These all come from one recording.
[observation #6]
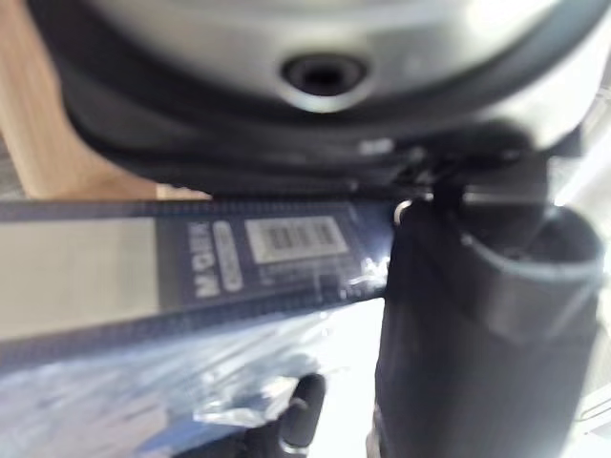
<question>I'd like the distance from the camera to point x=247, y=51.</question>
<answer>~4.2 cm.</answer>
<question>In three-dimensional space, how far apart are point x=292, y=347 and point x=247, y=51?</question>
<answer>~8.7 cm.</answer>
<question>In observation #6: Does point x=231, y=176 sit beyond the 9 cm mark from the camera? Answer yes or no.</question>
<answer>No.</answer>
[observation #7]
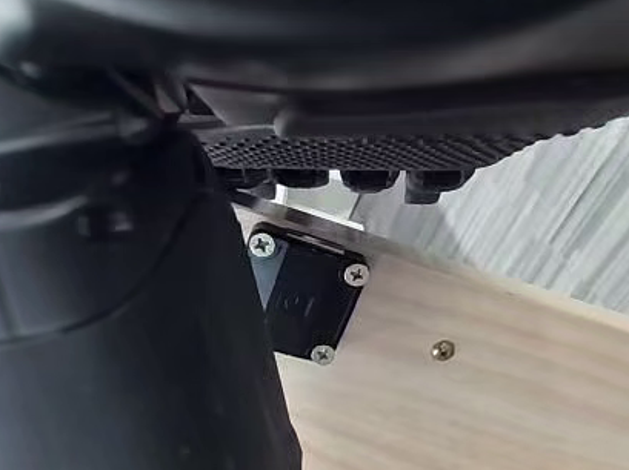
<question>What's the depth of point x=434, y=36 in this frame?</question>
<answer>~4.8 cm.</answer>
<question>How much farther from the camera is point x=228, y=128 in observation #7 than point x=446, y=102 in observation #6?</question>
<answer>2.3 cm.</answer>
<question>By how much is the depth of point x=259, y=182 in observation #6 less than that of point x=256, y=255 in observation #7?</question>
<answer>5.8 cm.</answer>
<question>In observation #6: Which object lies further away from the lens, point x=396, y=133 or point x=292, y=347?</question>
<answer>Point x=292, y=347.</answer>
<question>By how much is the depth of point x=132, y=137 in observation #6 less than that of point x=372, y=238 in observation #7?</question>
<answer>7.5 cm.</answer>
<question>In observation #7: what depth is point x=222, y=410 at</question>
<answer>~5.7 cm.</answer>
